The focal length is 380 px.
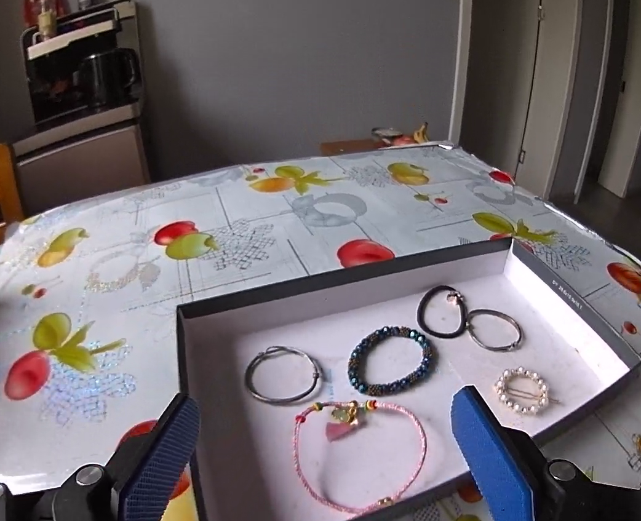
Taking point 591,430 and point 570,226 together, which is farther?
point 570,226

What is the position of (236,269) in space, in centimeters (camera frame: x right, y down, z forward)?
(-7.9, 0.7, 35.1)

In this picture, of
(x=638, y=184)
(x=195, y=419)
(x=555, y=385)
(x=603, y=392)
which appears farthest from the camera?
(x=638, y=184)

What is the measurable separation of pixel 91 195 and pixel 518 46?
234.7cm

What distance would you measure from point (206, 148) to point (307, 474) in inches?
51.92

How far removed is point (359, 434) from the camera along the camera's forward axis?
20.7 centimetres

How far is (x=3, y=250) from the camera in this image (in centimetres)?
40.5

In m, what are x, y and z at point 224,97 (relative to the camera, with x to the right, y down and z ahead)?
(-0.340, -0.589, 1.243)

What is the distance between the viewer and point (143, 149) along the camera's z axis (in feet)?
3.03

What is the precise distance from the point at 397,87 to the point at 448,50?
31.2 cm

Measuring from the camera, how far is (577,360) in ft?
0.80

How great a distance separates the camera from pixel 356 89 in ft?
4.57

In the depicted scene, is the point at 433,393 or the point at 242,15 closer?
the point at 433,393

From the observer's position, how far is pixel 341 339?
270 millimetres

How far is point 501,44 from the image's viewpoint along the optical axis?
5.928ft

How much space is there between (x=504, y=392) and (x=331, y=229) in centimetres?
24.7

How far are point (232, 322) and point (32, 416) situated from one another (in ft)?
0.59

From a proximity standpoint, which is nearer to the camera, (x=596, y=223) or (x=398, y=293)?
(x=398, y=293)

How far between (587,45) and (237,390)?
8.275ft

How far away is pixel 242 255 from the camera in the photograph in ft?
1.21

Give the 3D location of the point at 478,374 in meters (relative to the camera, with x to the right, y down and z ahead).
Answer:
(0.110, 0.078, 0.239)

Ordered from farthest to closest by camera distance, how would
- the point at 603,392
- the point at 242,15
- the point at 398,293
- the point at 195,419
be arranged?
the point at 242,15 > the point at 398,293 > the point at 603,392 > the point at 195,419

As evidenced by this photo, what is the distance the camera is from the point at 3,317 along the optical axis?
0.962 ft
